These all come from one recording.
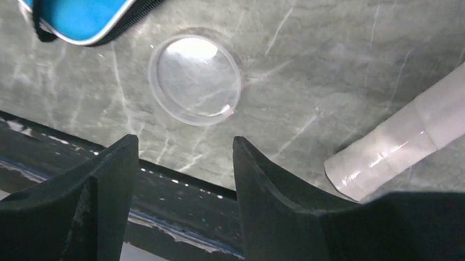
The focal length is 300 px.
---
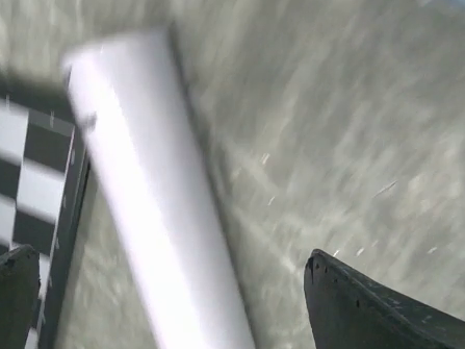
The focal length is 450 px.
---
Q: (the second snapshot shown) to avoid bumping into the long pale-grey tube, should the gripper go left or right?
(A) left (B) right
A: (B)
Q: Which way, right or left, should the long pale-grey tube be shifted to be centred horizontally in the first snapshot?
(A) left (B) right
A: (A)
